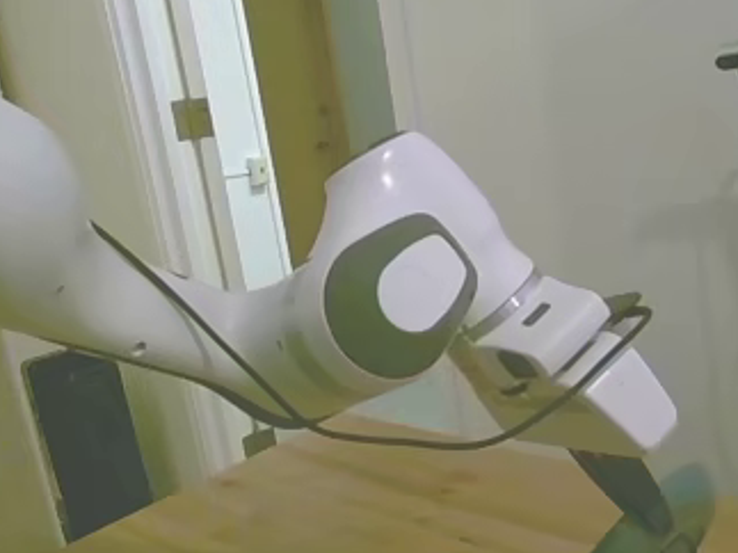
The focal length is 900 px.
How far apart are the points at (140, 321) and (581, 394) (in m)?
0.269
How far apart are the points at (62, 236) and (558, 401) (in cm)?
32.5
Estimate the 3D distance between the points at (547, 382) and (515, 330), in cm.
4.0
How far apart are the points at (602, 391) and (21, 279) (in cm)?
32.3
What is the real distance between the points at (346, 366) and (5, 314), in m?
0.175
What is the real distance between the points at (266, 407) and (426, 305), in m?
0.146
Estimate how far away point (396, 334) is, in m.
0.508
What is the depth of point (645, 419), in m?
0.555
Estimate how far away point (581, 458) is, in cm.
66.6
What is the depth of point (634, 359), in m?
0.559
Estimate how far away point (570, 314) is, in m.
0.562
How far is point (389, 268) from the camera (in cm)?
51.3
